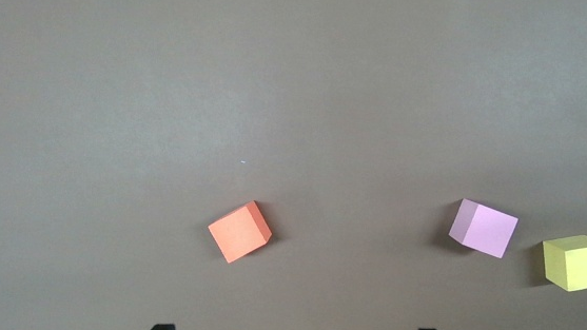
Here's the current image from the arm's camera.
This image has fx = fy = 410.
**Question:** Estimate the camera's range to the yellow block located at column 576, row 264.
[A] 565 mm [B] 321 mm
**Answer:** [A] 565 mm

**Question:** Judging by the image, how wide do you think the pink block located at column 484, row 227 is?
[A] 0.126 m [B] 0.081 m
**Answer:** [B] 0.081 m

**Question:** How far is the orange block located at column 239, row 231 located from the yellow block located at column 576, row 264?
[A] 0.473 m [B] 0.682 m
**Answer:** [A] 0.473 m

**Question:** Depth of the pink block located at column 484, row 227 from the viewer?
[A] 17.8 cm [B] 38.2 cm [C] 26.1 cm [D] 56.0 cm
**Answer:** [D] 56.0 cm

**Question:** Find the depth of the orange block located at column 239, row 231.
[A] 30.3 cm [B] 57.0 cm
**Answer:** [B] 57.0 cm

